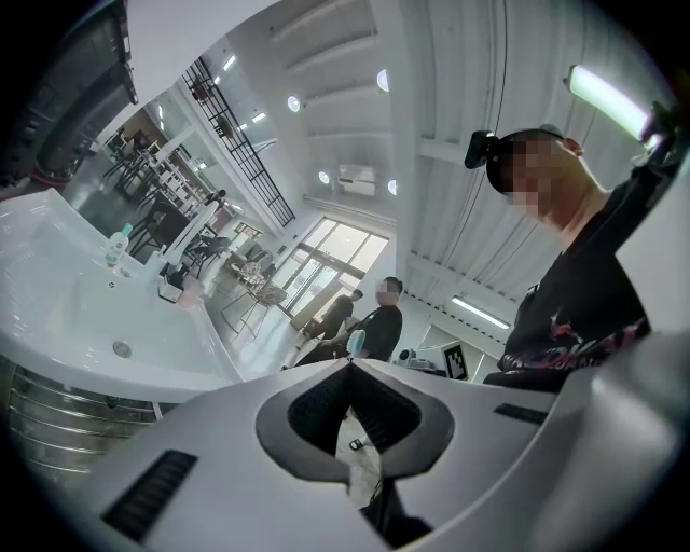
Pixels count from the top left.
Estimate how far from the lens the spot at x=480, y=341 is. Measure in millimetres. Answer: 3256 mm.
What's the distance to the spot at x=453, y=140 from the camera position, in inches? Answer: 42.6 in.
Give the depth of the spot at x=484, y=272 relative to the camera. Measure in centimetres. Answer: 204.4 cm.
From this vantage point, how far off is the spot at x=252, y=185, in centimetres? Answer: 446.1 cm.
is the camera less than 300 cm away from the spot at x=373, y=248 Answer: No.
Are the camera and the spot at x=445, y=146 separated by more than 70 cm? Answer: Yes.
